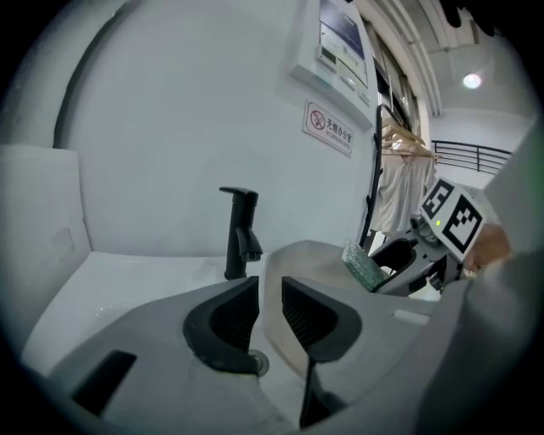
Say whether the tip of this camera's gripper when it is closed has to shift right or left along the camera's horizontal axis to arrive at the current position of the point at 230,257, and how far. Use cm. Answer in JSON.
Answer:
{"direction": "left", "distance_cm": 8.5}

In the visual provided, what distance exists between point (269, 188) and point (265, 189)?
11mm

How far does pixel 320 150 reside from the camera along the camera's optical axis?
14.94 inches

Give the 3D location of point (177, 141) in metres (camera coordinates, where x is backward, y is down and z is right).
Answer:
(-0.217, -0.158, -0.204)

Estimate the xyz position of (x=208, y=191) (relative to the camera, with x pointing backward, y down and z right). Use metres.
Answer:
(-0.275, -0.053, -0.146)

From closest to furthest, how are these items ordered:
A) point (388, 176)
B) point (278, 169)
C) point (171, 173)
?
point (171, 173) → point (278, 169) → point (388, 176)

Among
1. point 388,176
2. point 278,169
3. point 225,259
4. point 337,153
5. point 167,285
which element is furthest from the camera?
point 388,176

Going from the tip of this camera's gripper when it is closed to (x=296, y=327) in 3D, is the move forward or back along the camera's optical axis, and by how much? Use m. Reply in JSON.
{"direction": "back", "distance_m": 0.030}

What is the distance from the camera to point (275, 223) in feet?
1.20

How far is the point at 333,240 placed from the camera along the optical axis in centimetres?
49.8

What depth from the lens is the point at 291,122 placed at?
318mm

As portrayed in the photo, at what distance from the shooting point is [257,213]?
0.34m

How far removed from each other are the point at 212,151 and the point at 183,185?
3.95 inches

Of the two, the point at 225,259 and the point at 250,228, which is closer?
the point at 250,228

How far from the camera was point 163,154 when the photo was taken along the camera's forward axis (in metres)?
0.21

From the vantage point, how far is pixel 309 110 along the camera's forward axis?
1.076ft

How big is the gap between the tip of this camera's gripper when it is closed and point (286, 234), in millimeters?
285

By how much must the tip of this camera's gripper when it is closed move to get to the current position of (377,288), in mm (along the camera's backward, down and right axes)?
(-22, 48, 137)

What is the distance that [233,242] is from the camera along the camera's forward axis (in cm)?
21.7

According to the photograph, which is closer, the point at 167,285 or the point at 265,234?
the point at 167,285

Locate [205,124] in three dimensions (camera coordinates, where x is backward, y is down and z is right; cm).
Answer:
(-23.5, -20.4, -15.0)

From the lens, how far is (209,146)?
253 millimetres

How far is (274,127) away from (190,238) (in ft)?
1.16

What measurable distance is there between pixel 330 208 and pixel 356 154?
0.28 m

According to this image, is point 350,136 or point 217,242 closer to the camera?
point 217,242

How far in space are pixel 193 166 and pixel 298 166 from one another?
27.7 cm

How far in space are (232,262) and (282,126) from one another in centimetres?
36.0
